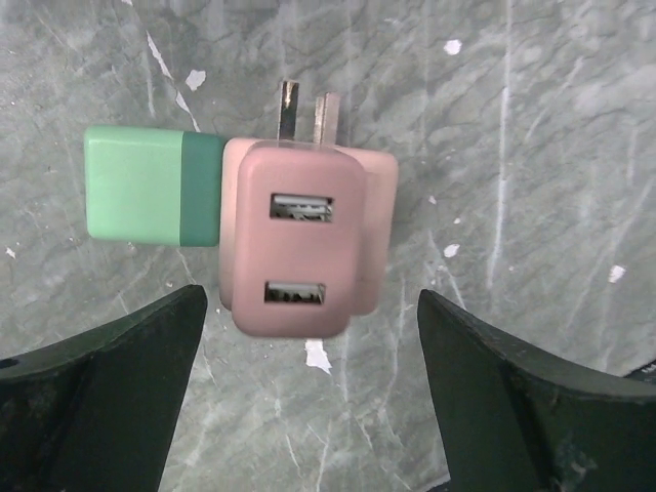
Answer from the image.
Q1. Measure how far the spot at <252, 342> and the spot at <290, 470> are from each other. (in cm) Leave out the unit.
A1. 8

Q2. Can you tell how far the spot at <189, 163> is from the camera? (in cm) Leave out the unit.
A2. 14

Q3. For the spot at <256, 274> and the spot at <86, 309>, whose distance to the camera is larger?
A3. spot at <86, 309>

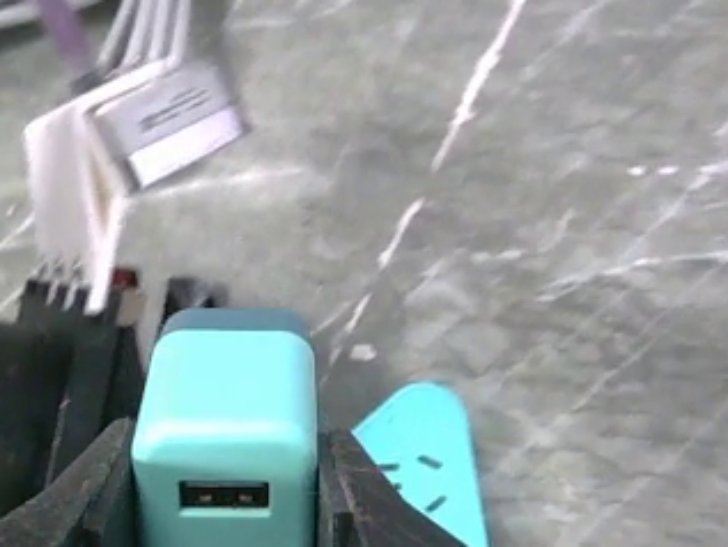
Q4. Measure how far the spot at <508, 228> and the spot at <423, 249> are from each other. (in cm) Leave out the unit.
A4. 3

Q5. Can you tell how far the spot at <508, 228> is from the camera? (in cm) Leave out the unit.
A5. 35

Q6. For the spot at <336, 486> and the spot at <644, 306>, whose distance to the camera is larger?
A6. spot at <644, 306>

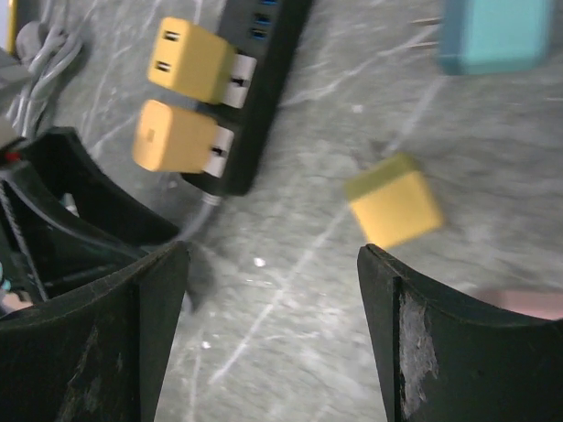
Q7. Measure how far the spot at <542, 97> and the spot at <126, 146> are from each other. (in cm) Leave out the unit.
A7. 34

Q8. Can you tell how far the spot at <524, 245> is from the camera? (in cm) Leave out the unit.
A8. 18

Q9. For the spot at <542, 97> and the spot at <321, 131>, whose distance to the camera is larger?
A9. spot at <321, 131>

